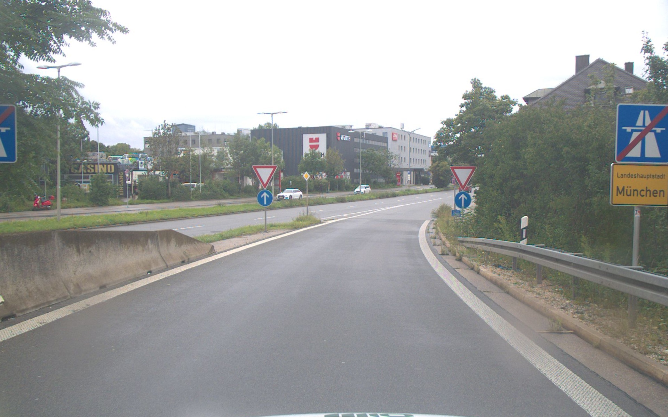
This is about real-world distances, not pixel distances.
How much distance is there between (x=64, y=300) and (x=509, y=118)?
56.7 ft

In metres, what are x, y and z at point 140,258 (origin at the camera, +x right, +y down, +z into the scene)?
(-3.99, 1.02, 11.25)

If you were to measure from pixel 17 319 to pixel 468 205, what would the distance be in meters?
20.5

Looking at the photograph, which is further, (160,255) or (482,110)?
(482,110)

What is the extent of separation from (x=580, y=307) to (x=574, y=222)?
510cm

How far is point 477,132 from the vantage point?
82.3 ft

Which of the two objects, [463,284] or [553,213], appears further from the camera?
[553,213]

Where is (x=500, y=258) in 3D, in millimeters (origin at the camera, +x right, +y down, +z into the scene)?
(4360, 1369, 15209)

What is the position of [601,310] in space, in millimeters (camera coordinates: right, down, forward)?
(3813, 1468, 8183)

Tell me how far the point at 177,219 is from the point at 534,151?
85.2 ft

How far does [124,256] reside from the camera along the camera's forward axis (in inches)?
417

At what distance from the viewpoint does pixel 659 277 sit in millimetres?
11359

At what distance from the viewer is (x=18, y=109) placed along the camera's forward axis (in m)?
8.51

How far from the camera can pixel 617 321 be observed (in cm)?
687

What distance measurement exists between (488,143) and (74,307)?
1785 cm

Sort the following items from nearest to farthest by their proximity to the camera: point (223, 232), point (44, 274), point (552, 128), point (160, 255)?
point (44, 274), point (160, 255), point (552, 128), point (223, 232)

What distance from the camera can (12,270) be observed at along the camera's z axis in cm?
720

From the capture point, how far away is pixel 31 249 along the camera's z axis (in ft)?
25.3

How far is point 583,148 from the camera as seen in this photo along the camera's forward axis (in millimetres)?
13833

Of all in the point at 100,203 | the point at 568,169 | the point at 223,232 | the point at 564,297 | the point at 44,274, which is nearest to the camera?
the point at 44,274

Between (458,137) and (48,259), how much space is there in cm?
2014

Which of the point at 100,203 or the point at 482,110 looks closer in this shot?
the point at 482,110

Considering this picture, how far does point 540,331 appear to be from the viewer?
708cm
